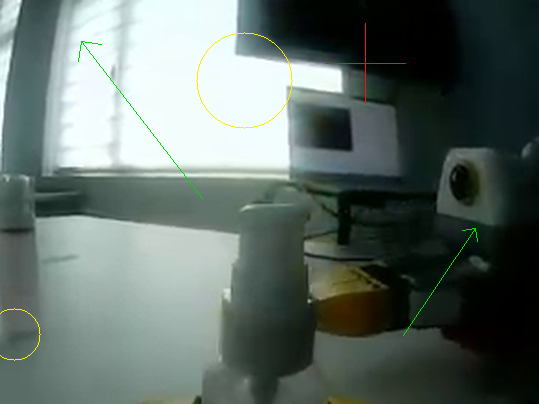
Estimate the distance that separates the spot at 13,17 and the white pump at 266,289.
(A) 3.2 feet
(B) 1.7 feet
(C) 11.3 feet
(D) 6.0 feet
C
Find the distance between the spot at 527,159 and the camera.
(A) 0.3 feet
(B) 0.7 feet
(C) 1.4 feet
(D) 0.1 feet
B
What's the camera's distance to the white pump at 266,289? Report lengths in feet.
0.3 feet
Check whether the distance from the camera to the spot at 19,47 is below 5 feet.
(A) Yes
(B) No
B
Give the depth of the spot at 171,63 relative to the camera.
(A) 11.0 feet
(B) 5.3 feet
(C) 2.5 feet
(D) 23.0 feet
B
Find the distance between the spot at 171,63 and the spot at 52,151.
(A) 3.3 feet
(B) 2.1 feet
A
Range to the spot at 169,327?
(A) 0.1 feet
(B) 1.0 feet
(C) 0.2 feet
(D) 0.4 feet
B
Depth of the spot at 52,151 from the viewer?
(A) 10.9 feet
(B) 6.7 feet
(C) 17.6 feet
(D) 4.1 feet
B
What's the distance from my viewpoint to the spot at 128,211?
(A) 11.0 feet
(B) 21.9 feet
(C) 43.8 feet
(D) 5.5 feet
D
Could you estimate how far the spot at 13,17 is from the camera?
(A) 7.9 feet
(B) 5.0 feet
A
